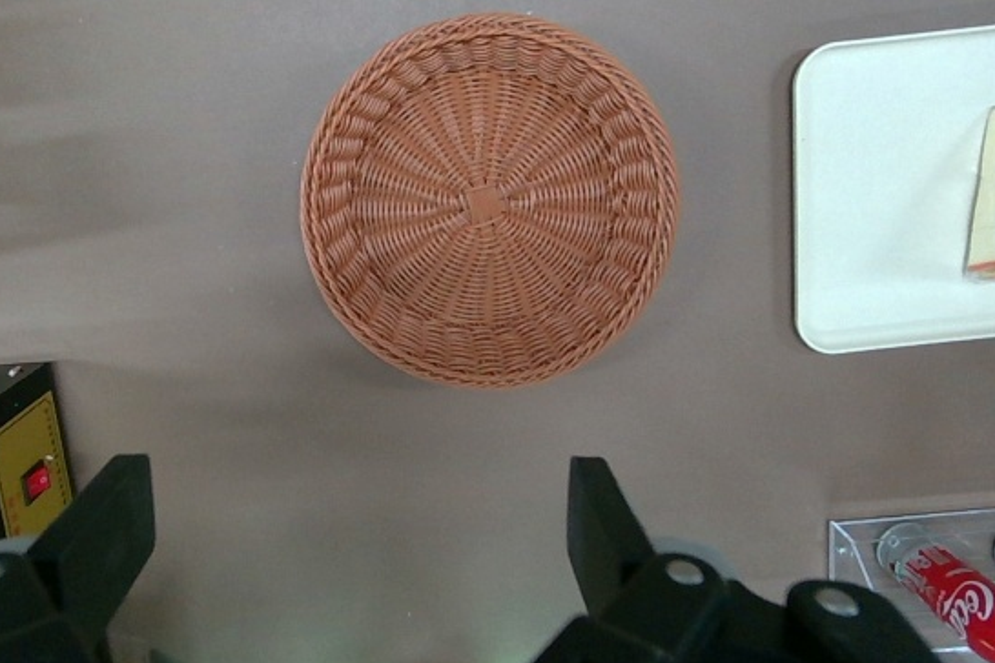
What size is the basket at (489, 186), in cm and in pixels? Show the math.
True size ≈ 29.0 cm
Opposite edges: (301, 200), (677, 200)
Apparent size = 677 − 301 = 376 px
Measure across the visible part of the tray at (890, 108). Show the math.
True size ≈ 26.4 cm
Opposite edges: (895, 37), (895, 345)
Apparent size = 345 − 37 = 308 px
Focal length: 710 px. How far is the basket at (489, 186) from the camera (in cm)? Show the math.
Depth = focal length × true size ÷ apparent size = 710 × 29.0 ÷ 376 = 54.8 cm
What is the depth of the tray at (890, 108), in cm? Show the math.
Depth = focal length × true size ÷ apparent size = 710 × 26.4 ÷ 308 = 60.9 cm
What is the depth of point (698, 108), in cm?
58.6
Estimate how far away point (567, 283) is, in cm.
60.1
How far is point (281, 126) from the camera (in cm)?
59.1
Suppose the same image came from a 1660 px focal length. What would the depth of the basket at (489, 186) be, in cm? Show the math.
Depth = focal length × true size ÷ apparent size = 1660 × 29.0 ÷ 376 = 128.0 cm
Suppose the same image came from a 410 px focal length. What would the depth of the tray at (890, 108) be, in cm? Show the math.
Depth = focal length × true size ÷ apparent size = 410 × 26.4 ÷ 308 = 35.1 cm
